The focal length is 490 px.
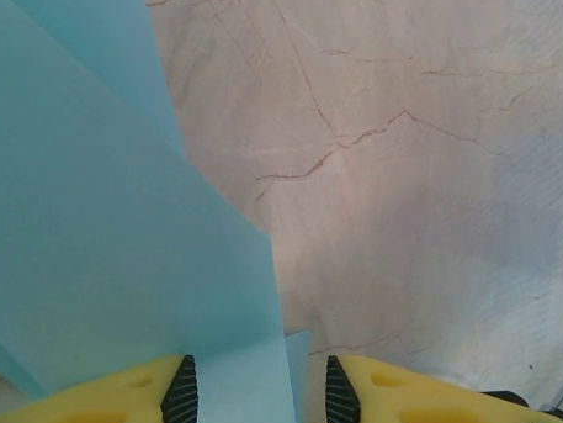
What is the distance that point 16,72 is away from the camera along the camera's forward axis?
2.66 inches

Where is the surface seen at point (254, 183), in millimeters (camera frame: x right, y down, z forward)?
(-7, -7, 122)

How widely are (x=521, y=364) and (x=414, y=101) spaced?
0.23m

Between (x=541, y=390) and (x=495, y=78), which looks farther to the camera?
(x=541, y=390)

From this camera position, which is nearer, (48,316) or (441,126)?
(48,316)

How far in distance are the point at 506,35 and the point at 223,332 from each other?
18.8 centimetres

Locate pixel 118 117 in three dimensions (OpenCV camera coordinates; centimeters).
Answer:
(-2.7, -1.6, 8.0)

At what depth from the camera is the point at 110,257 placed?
82 mm

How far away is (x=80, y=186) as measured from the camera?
77 mm

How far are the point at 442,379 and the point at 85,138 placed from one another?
0.21 m

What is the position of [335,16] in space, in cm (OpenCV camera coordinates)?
(1.5, -5.4, 13.2)

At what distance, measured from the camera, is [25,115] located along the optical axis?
70 mm

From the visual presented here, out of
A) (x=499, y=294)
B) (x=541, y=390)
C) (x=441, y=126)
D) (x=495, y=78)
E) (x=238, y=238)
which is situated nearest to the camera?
(x=238, y=238)

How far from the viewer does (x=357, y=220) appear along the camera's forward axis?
158mm

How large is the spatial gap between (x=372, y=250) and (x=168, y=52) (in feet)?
0.33

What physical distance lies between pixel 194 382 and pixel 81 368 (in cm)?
2.0

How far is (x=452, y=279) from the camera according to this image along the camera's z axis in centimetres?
21.9

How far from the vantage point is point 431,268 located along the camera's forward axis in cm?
20.3

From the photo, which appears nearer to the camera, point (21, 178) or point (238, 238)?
point (21, 178)

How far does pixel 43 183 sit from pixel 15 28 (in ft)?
0.07

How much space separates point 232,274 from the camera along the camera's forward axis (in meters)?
0.10

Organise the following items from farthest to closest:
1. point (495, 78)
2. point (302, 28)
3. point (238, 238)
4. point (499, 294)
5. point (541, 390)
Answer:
point (541, 390), point (499, 294), point (495, 78), point (302, 28), point (238, 238)

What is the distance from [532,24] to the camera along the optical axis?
230mm
